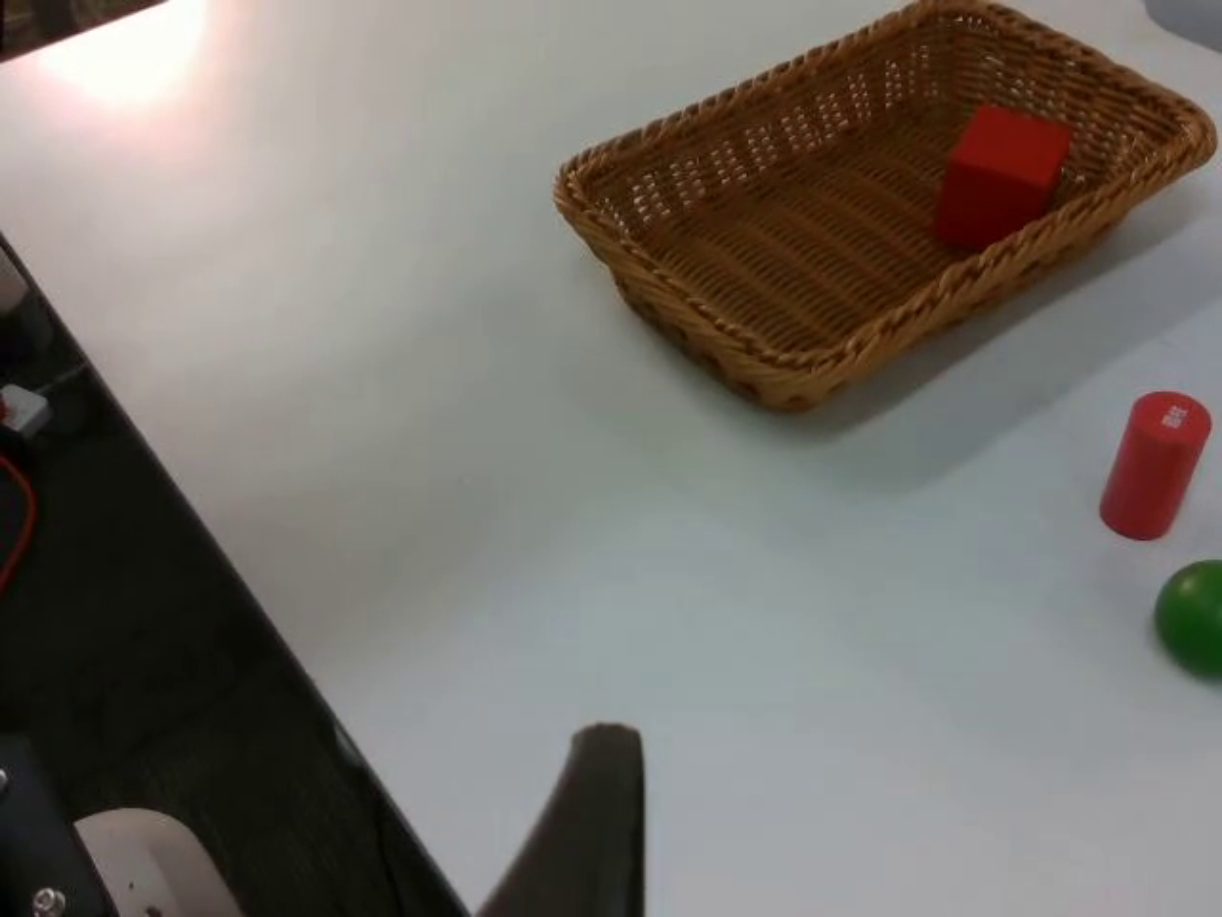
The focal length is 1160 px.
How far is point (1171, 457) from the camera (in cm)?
44.9
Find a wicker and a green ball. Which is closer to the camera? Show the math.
Wicker: pixel (757, 220), depth ~ 63.3 cm
Green ball: pixel (1190, 600), depth ~ 42.7 cm
Compare the depths: 42.7 < 63.3
Closer to the camera: green ball
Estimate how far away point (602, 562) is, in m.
0.494
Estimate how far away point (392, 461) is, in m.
0.542
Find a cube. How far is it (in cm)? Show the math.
Pixel: (1003, 170)
Endpoints: (948, 165), (1051, 199)
Size in pixels = sqrt((1051 - 948)**2 + (199 - 165)**2) = 108 px
True size ~ 5.0 cm
Depth = focal length * true size / size in pixels = 1160 * 5.0 / 108 = 53.7 cm
